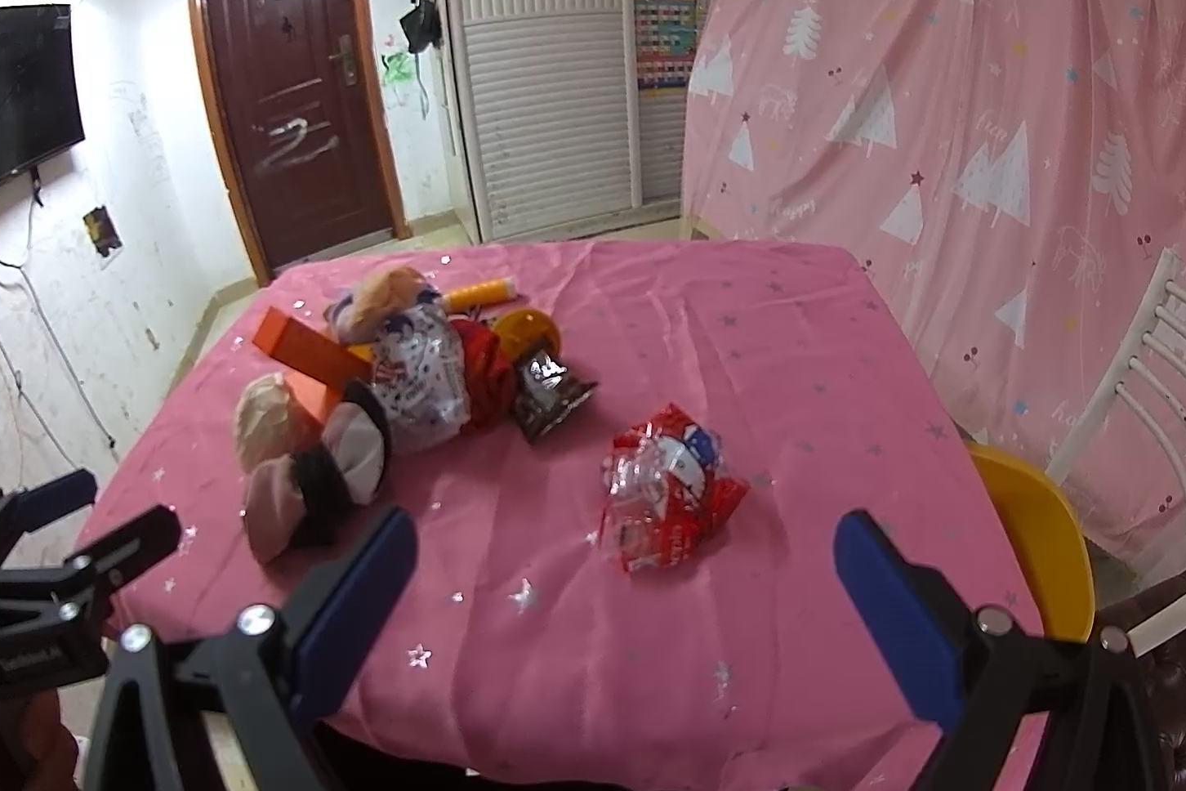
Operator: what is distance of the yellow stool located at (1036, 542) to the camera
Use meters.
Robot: 0.339 m
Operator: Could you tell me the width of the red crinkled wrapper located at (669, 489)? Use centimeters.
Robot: 6.1 cm
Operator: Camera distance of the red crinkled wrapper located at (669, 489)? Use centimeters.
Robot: 20.2 cm
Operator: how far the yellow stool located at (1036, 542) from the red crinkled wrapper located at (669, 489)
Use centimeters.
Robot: 41.4 cm
